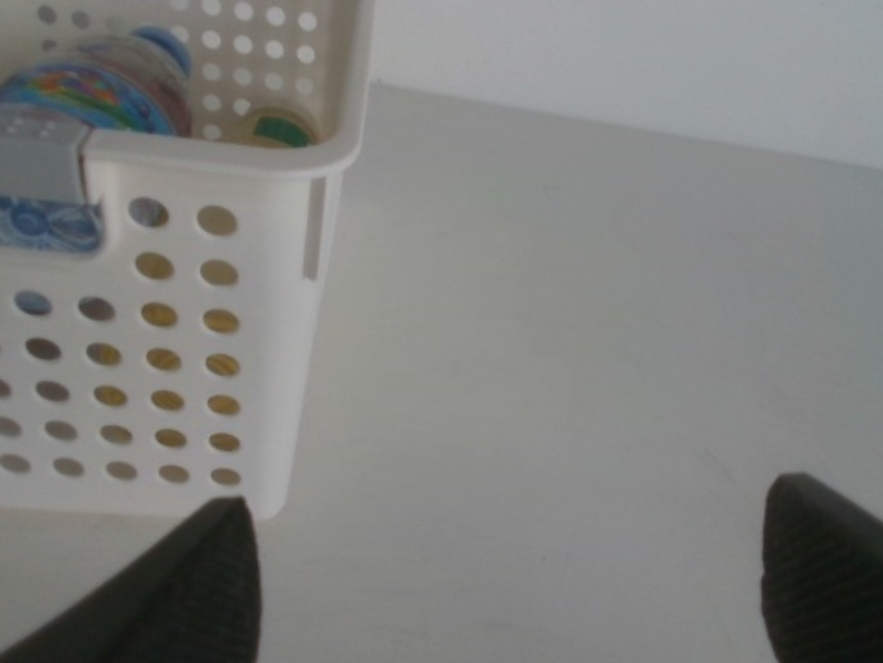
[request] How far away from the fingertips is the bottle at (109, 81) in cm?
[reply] The fingertips are 24.6 centimetres from the bottle at (109, 81).
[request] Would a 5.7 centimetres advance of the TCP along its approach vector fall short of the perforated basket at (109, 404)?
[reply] Yes
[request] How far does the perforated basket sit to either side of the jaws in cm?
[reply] It comes to 11.7 centimetres to the left.
